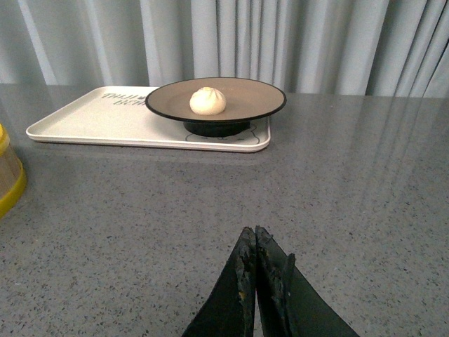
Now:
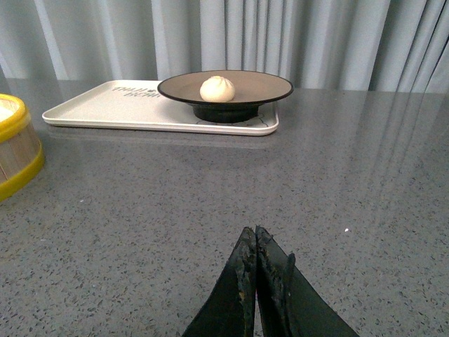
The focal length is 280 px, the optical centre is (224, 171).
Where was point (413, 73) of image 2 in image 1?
[412, 77]
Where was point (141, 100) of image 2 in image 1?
[130, 111]
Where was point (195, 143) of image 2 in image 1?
[183, 162]
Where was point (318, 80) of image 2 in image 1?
[314, 83]
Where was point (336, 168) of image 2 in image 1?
[328, 192]
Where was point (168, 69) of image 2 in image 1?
[160, 73]
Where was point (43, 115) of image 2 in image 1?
[27, 131]
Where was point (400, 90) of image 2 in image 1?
[398, 94]
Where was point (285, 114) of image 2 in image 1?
[278, 125]
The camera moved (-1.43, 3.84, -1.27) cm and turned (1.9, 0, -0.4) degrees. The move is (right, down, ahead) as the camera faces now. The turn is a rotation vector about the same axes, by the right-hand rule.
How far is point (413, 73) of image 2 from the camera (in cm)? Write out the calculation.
Match in image 1: (412, 77)
Lens distortion: small
With the camera's turn undone = (412, 77) rotated by (-1.9, 0, 0.4) degrees = (411, 89)
Shift in y = 89 - 73 = 16 px
Pixels from centre = 89 - 171 = -82 px
Depth = (focal length * move down - pixels from centre * move ahead) / shift = (280 * 3.84 - (-82) * (-1.27)) / 16 = (1075.2 - 104.14) / 16 = 971.06 / 16 = 60.7 cm
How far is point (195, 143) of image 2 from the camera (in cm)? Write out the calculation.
Match in image 1: (183, 162)
Lens distortion: small
With the camera's turn undone = (183, 162) rotated by (-1.9, 0, 0.4) degrees = (183, 171)
Shift in y = 171 - 143 = 28 px
Pixels from centre = 171 - 171 = 0 px
Depth = (focal length * move down - pixels from centre * move ahead) / shift = (280 * 3.84 - 0 * (-1.27)) / 28 = (1075.2 - 0) / 28 = 1075.2 / 28 = 38.4 cm
